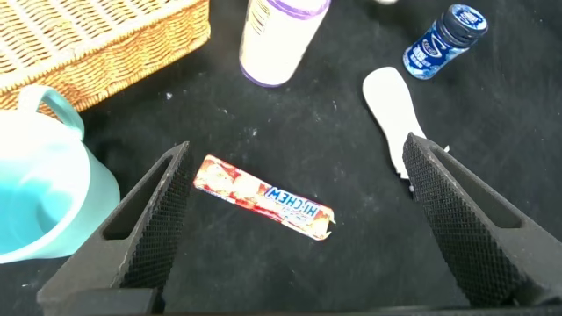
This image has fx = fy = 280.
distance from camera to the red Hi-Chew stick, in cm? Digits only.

24.8

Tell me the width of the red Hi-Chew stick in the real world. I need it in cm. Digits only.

2.6

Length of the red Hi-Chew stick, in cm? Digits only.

12.5

